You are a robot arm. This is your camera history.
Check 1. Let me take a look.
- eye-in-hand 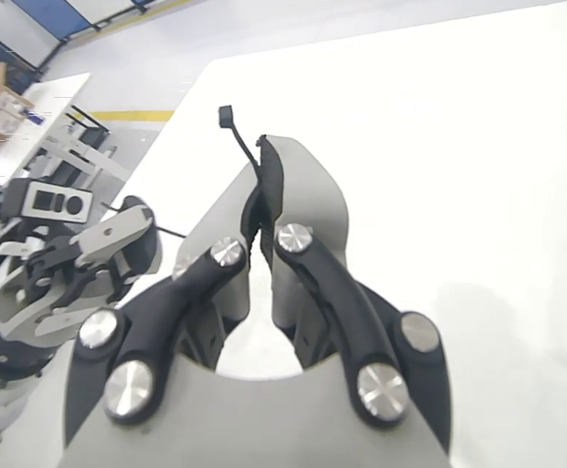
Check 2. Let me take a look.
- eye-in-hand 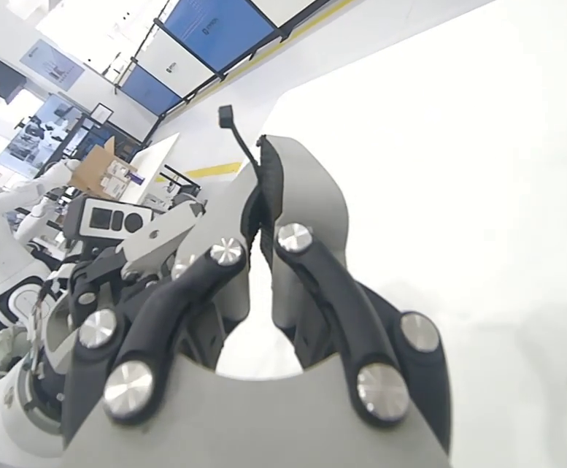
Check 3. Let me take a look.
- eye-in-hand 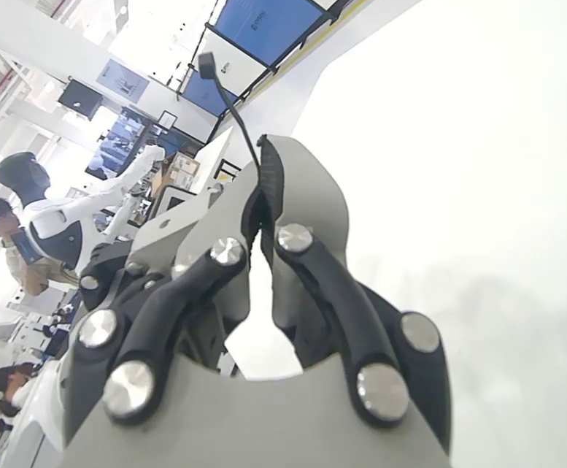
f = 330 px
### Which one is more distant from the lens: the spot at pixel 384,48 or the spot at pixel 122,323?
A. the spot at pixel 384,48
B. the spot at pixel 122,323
A

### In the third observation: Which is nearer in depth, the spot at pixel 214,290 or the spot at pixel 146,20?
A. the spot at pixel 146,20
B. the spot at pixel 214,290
B

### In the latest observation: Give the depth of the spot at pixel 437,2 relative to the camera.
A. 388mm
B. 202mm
A

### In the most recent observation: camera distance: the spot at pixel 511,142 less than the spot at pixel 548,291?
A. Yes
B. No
B

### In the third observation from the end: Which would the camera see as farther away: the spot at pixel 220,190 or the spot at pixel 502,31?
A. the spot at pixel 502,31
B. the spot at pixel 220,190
B

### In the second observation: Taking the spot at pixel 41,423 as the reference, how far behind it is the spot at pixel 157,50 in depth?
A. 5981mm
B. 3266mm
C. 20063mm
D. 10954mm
B

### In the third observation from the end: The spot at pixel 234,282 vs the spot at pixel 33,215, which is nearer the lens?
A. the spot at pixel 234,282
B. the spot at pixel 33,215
A

